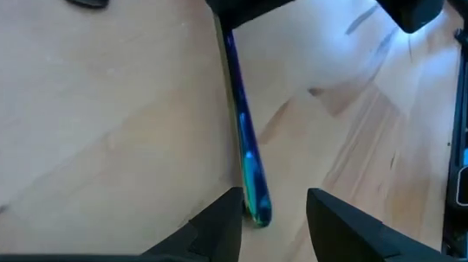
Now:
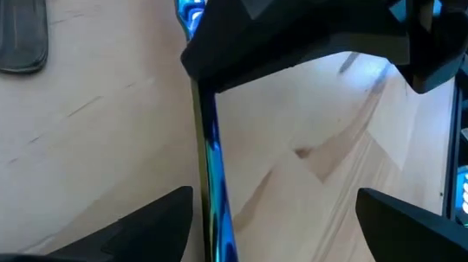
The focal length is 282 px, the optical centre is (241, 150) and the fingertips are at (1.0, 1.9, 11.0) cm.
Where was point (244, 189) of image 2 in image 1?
[265, 112]
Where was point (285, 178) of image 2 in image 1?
[300, 110]
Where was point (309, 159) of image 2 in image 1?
[321, 97]
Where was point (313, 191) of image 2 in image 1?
[325, 123]
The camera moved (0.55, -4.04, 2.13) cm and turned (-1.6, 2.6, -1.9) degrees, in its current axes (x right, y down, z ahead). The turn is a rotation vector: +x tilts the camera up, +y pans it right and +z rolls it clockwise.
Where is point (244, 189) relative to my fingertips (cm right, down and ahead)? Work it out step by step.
Match in image 1: (265, 112)
Lens distortion: small
Corrected for the turn = (265, 112) rotated by (1.6, -2.6, 1.9) degrees = (254, 105)
Parallax in y = 105 - 189 = -84 px
Pixels from centre = 105 - 150 = -45 px
Depth = (focal length * move down - pixels from centre * move ahead) / parallax = (282 * (-4.04) - (-45) * 2.13) / (-84) = (-1139.28 - (-95.85)) / (-84) = -1043.43 / (-84) = 12.4 cm
Right of the camera = (x - centre x) * depth / focal length = (244 - 241) * 12.4 / 282 = 0.1 cm
Down from the camera = (y - centre y) * depth / focal length = (189 - 150) * 12.4 / 282 = 1.7 cm
From the fingertips = (right, down, depth) - fingertips = (0.1, 1.7, 12.4) - (1.0, 1.9, 11.0) = (-0.9, -0.2, 1.4) cm
Is that point where the fingertips would close? maybe
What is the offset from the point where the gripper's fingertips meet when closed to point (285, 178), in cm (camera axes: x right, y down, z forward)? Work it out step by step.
Match in image 1: (300, 110)
Lens distortion: small
Corrected for the turn = (300, 110) rotated by (1.6, -2.6, 1.9) degrees = (288, 104)
Parallax in y = 104 - 178 = -74 px
Pixels from centre = 104 - 150 = -46 px
Depth = (focal length * move down - pixels from centre * move ahead) / parallax = (282 * (-4.04) - (-46) * 2.13) / (-74) = (-1139.28 - (-97.98)) / (-74) = -1041.3 / (-74) = 14.1 cm
Right of the camera = (x - centre x) * depth / focal length = (285 - 241) * 14.1 / 282 = 2.2 cm
Down from the camera = (y - centre y) * depth / focal length = (178 - 150) * 14.1 / 282 = 1.4 cm
From the fingertips = (right, down, depth) - fingertips = (2.2, 1.4, 14.1) - (1.0, 1.9, 11.0) = (1.2, -0.5, 3.1) cm
Is that point where the fingertips would close? no
